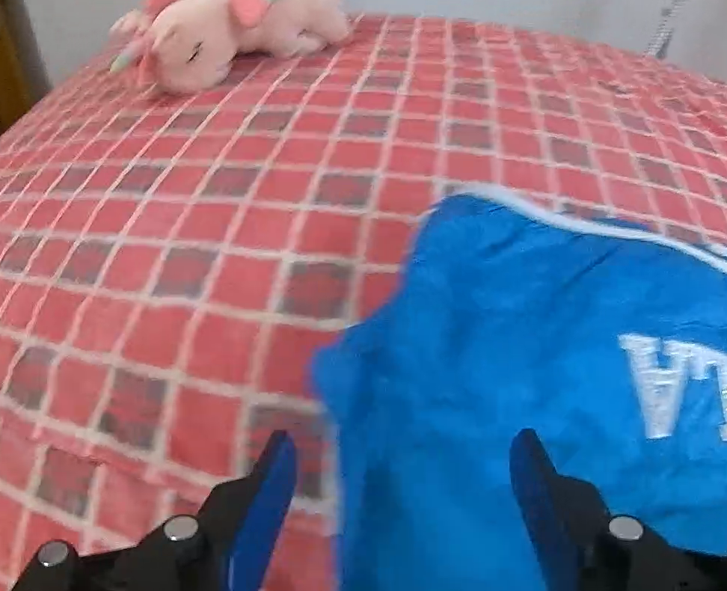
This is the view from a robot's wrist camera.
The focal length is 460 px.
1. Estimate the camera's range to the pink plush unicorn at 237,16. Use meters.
0.433
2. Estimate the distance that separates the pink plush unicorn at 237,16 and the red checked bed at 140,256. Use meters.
0.309
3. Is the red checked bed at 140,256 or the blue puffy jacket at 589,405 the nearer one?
blue puffy jacket
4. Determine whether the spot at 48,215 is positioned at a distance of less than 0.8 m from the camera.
Yep
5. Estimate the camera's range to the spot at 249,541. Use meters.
0.078
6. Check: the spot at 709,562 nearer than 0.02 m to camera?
Nope
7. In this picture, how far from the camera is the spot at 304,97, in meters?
0.449
